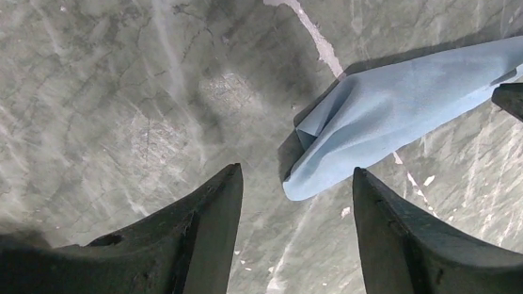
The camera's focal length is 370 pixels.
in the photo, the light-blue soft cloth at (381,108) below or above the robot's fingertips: above
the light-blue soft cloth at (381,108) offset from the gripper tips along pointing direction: 3.1 cm
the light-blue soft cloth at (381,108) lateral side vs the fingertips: right
